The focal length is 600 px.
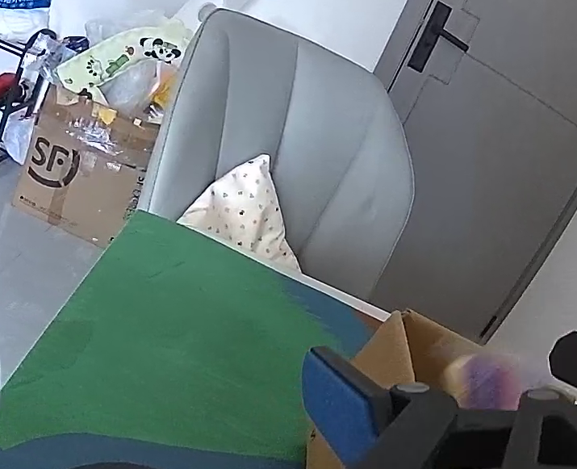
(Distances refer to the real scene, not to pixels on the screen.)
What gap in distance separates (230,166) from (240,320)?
0.45 meters

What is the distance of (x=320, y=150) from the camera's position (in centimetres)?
94.0

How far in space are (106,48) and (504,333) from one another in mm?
1610

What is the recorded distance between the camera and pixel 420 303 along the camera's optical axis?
83.17 inches

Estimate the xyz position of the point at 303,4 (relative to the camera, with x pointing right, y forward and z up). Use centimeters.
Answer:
(6.7, 174.5, 69.2)

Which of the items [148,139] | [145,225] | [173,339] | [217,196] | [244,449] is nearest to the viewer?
[244,449]

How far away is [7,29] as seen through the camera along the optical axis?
162.7 centimetres

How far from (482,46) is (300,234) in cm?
116.0

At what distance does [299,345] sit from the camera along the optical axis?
0.44 m

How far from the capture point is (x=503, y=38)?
1758 millimetres

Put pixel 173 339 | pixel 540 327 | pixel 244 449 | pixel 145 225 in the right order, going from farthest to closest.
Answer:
pixel 540 327 > pixel 145 225 > pixel 173 339 > pixel 244 449

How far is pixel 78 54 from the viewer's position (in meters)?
1.49

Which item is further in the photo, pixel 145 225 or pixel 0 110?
pixel 0 110

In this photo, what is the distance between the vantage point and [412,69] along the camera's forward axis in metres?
1.80

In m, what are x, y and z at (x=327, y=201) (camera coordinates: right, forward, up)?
(0.063, 0.969, 0.052)

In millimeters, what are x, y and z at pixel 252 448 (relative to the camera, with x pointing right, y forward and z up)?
(-17, 321, -118)

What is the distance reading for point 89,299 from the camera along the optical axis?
361 mm

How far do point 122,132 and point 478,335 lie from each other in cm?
145.4

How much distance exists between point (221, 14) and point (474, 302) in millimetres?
1612

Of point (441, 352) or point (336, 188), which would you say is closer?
point (441, 352)

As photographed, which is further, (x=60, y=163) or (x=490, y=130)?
(x=490, y=130)

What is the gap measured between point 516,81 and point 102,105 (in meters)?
1.28

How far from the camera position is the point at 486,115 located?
72.99 inches
